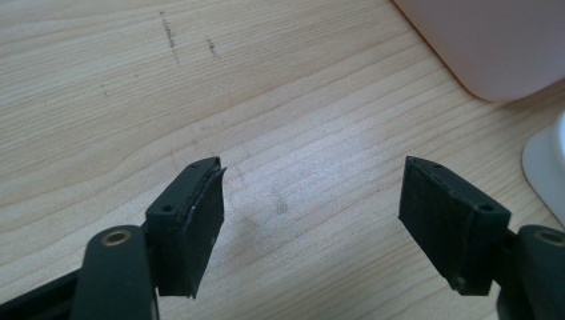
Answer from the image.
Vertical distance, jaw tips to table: 2.7 cm
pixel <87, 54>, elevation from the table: 0.0 cm
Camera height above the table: 13.7 cm
